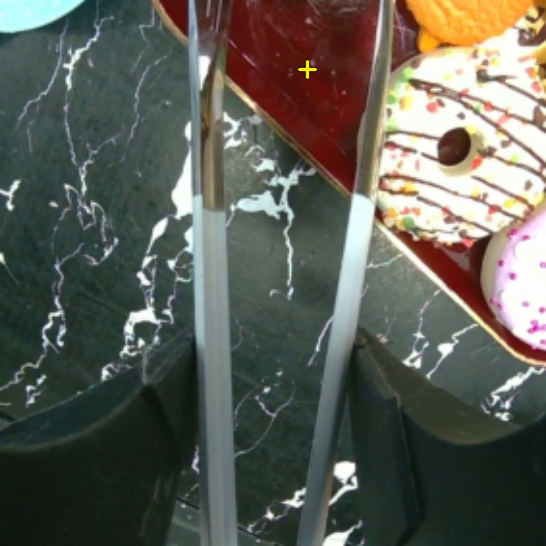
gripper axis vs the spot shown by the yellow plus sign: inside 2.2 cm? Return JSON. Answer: {"result": false}
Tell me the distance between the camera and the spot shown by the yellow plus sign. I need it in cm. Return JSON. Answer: {"result_cm": 18.8}
